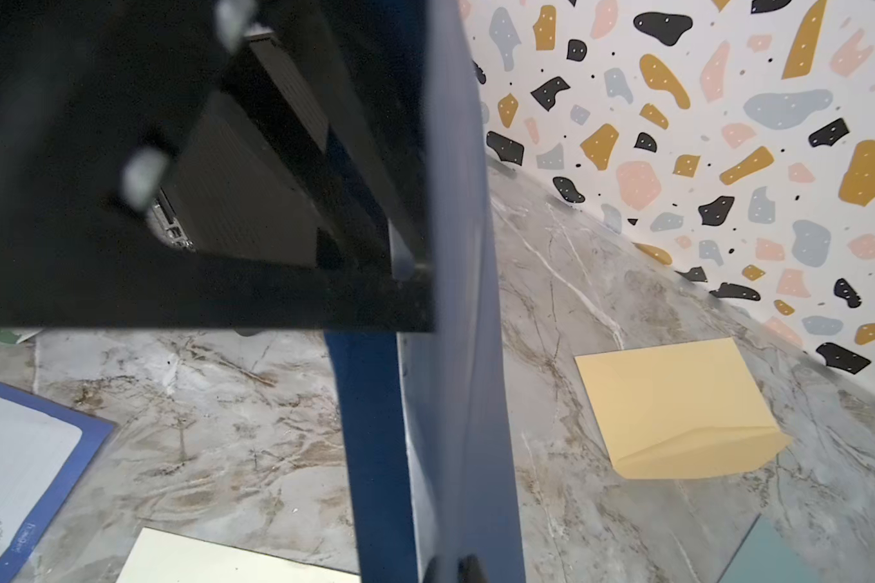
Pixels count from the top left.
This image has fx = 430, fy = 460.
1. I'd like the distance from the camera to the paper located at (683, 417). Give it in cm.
45.4
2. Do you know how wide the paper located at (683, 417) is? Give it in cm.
13.9
